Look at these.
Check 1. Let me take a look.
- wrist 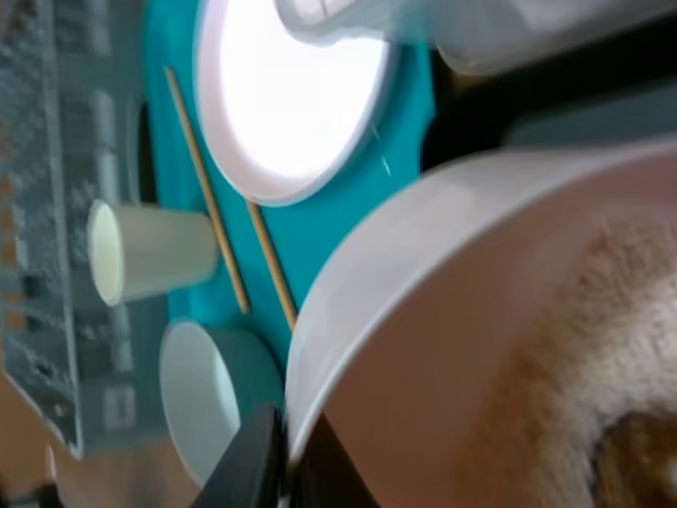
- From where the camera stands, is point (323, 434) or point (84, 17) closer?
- Point (323, 434)
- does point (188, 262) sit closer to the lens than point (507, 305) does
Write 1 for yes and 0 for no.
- 0
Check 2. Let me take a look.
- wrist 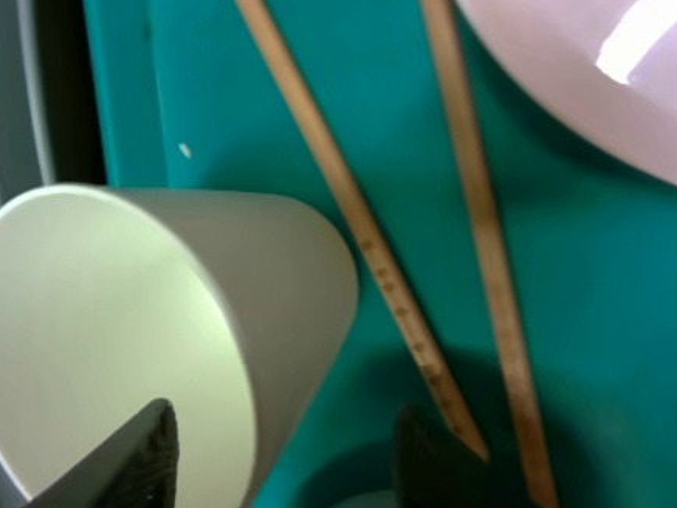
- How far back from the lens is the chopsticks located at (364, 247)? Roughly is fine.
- 16 cm
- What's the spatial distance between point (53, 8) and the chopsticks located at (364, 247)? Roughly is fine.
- 12 cm
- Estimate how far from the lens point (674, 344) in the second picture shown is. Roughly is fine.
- 14 cm
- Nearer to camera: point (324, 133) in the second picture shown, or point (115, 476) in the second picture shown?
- Point (115, 476) in the second picture shown
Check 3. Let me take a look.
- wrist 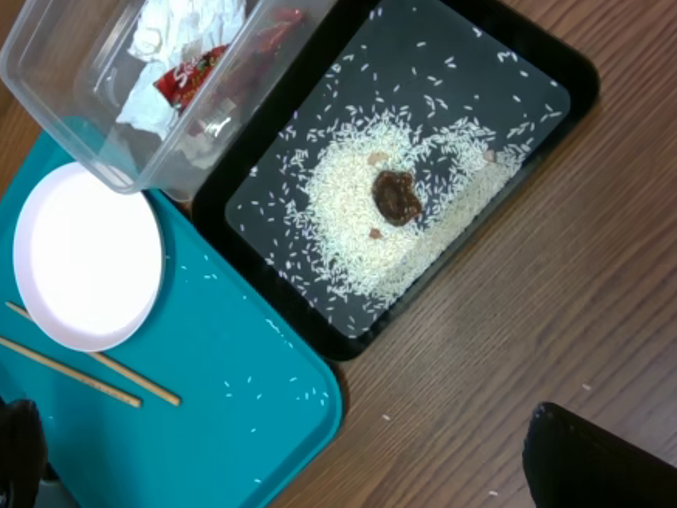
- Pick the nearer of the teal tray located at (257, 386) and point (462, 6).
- Point (462, 6)
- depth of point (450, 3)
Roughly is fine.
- 39 cm
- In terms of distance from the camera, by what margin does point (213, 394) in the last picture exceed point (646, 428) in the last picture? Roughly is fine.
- 9 cm
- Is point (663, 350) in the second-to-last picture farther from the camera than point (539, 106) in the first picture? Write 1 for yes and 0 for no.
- 0
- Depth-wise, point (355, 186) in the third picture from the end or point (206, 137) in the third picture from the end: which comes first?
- Point (355, 186) in the third picture from the end
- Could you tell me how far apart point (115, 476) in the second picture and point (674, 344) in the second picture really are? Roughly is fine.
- 14 cm
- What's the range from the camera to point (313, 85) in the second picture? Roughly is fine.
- 15 cm
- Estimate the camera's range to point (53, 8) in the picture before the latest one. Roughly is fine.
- 15 cm
